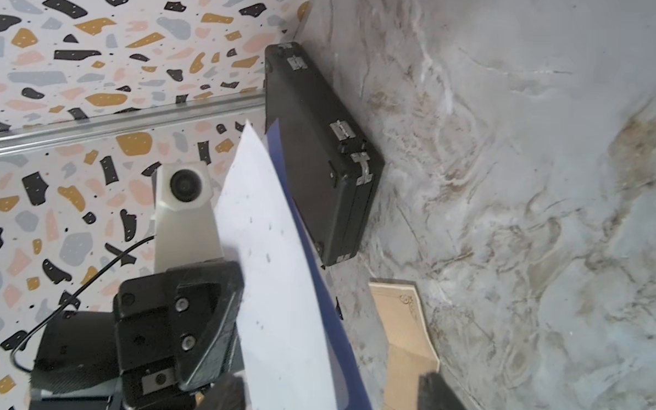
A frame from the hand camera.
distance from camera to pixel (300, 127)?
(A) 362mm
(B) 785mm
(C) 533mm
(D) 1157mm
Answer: C
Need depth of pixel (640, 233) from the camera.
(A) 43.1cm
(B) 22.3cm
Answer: B
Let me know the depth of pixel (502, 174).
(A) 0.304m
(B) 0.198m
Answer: A
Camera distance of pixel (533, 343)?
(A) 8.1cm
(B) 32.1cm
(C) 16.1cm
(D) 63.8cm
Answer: B
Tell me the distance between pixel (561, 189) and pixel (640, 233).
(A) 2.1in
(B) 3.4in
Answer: A
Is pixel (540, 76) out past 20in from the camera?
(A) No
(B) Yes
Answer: A
